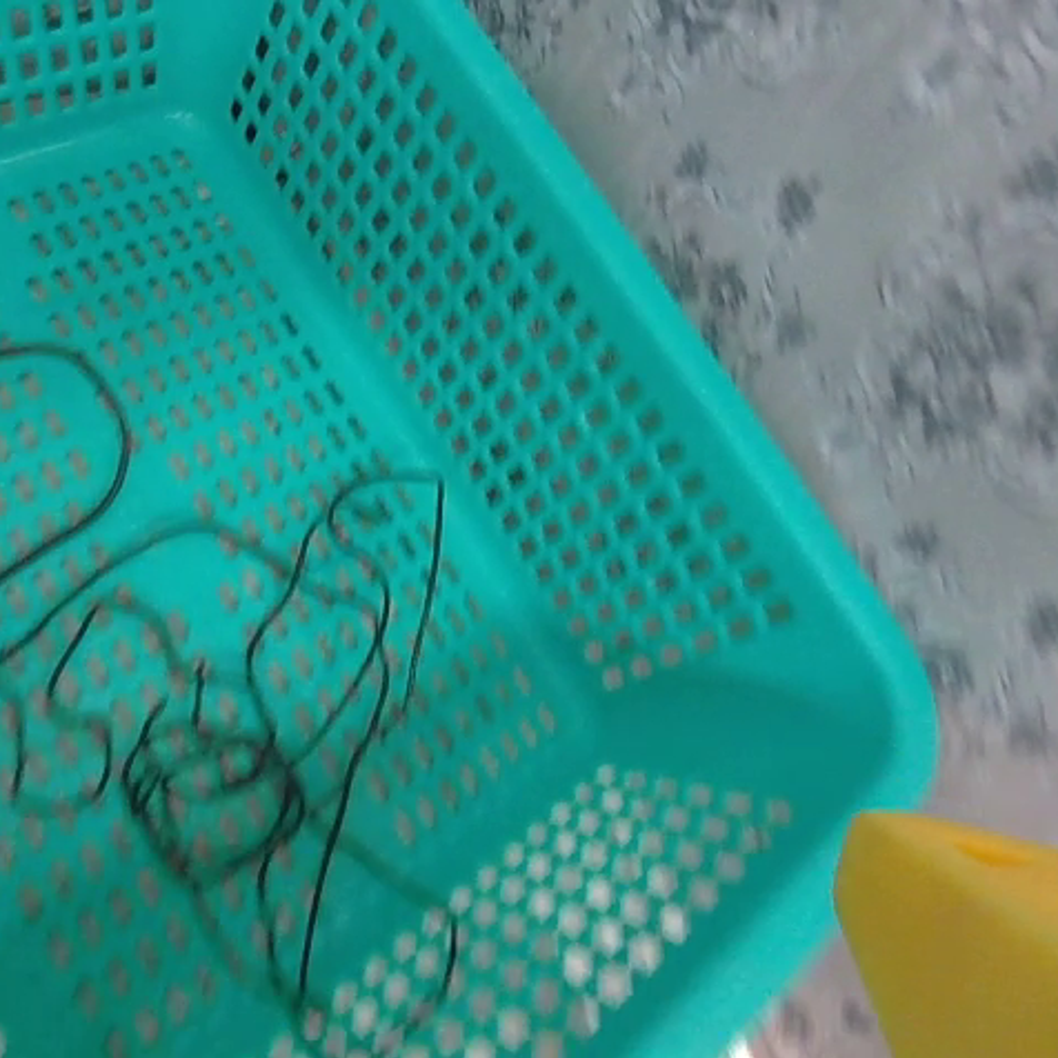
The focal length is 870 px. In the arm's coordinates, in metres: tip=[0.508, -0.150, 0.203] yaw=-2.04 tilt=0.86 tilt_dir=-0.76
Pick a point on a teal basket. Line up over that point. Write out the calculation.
Teal basket: at (305, 223)
Spot straight below the gripper: (218, 873)
Gap right in the picture ≈ 0.015 m
Gap up in the picture ≈ 0.217 m
Picture right, in the arm's axes = (cos(yaw), sin(yaw)) = (cos(-2.04), sin(-2.04)) = (-0.452, -0.892)
Picture up, in the arm's axes = (-sin(yaw), cos(yaw)) = (0.892, -0.452)
Move = gap right × picture right + gap up × picture up = 0.015 × (-0.452, -0.892) + 0.217 × (0.892, -0.452) = (0.187, -0.111) m
Target = tip + move = (0.508, -0.150) + (0.187, -0.111) = (0.695, -0.261) m
Length of the move = √(0.187² + (-0.111)²) = 0.217 m
Lined up before moving (within 0.02 m)? 0.217 ≥ 0.02, so no
